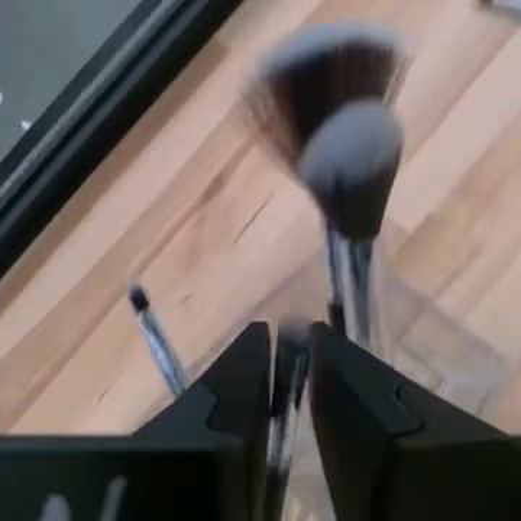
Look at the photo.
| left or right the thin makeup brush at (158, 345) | left |
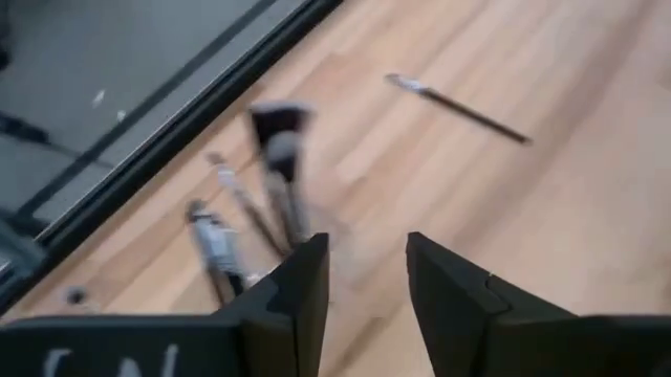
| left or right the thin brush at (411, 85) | right |
